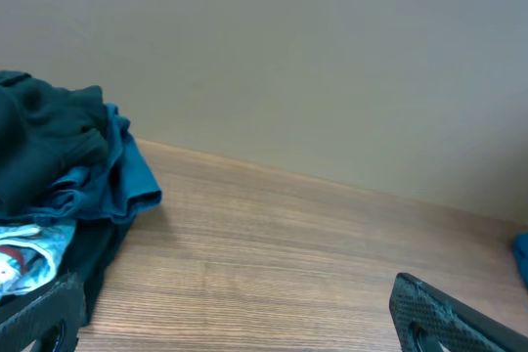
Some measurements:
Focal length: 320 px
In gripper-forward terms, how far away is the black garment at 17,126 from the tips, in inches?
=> 7.2
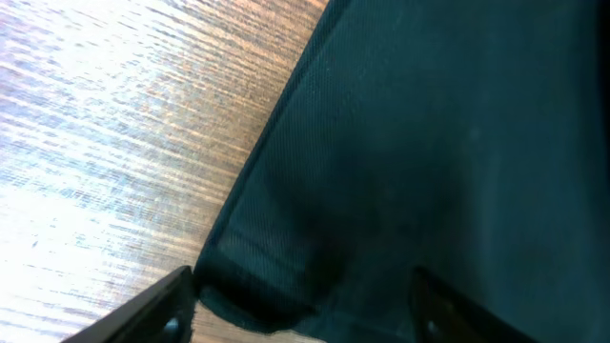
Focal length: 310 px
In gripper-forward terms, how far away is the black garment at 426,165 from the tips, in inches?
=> 1.2
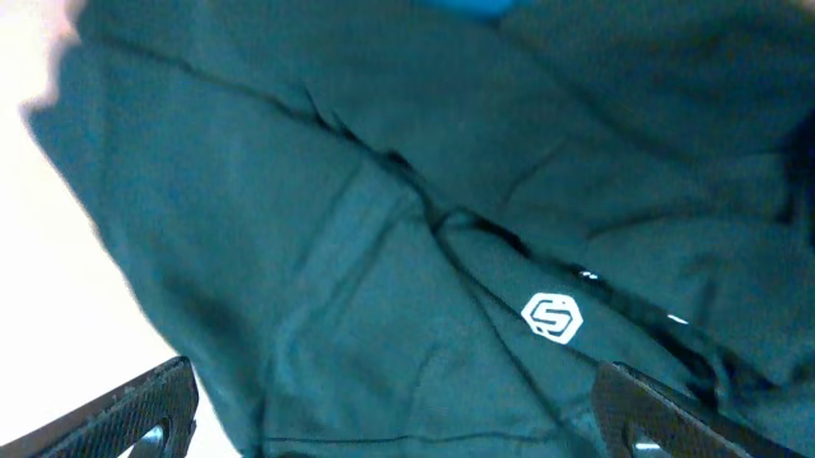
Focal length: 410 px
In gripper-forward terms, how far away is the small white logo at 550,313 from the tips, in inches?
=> 2.8
